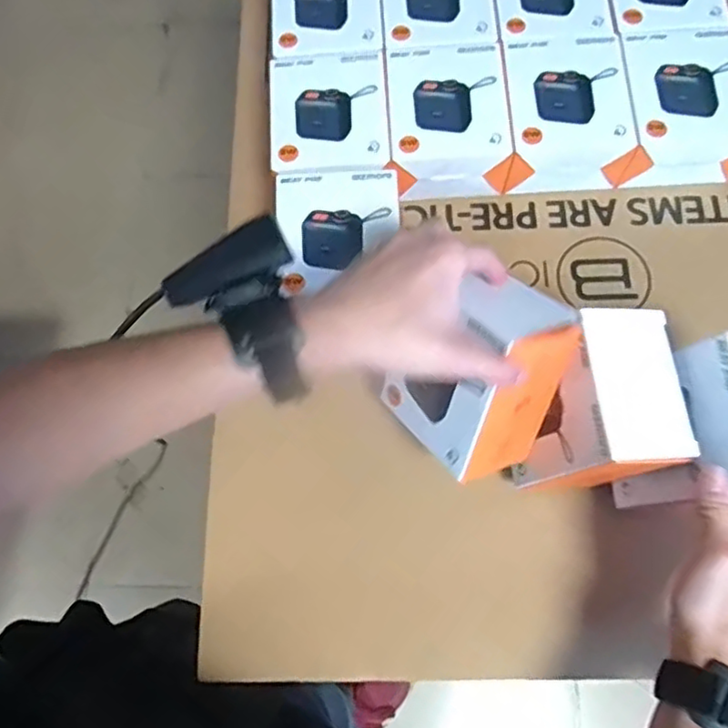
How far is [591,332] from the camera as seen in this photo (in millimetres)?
397

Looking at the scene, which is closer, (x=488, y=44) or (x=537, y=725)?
(x=488, y=44)

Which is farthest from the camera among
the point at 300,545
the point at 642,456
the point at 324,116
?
the point at 324,116

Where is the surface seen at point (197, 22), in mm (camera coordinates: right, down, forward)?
(-433, -886, 1658)

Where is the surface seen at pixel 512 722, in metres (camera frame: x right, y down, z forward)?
(0.259, 0.625, 1.113)

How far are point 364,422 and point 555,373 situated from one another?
15.1 centimetres

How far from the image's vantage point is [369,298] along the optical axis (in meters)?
0.33

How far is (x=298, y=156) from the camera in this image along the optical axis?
0.52 metres

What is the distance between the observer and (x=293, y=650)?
0.46 meters

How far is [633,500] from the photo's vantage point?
1.453 ft

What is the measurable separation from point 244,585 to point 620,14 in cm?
55.6

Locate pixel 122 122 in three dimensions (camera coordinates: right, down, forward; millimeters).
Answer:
(-704, -704, 1862)

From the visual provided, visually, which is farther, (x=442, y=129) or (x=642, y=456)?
(x=442, y=129)

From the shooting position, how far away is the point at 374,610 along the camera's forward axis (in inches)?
18.39

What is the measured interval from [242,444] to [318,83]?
1.006 ft

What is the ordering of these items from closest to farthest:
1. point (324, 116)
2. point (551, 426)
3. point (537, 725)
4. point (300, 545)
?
1. point (551, 426)
2. point (300, 545)
3. point (324, 116)
4. point (537, 725)

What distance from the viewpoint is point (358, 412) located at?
489mm

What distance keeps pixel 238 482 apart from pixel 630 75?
453 millimetres

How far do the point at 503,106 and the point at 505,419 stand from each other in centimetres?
27.2

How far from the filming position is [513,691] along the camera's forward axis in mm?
1131

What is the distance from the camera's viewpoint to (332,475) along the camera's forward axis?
0.49m

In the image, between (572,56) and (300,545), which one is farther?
(572,56)
